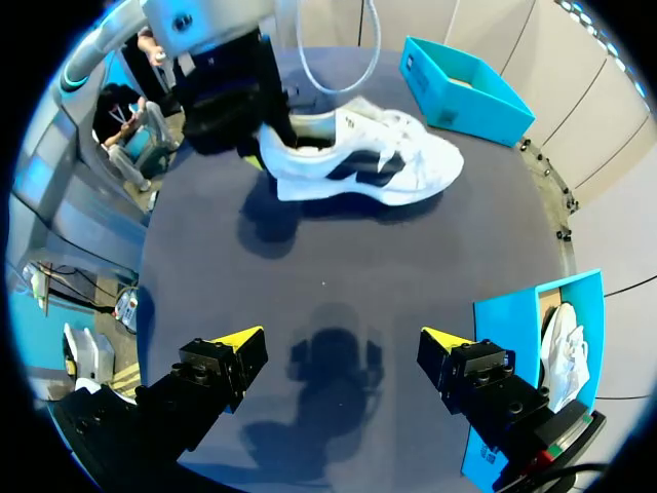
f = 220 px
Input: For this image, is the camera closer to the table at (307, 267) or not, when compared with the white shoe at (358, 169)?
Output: No.
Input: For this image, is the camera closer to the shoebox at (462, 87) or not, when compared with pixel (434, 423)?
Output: No.
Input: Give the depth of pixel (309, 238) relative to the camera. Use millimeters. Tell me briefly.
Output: Pixel (309, 238) has a depth from the camera of 334 millimeters.
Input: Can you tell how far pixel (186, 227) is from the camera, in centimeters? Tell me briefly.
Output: Pixel (186, 227) lies at roughly 33.5 centimeters from the camera.
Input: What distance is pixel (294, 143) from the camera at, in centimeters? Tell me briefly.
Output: Looking through the camera, pixel (294, 143) is about 23.7 centimeters away.
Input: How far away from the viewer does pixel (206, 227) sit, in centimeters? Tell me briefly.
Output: The camera is separated from pixel (206, 227) by 33.6 centimeters.
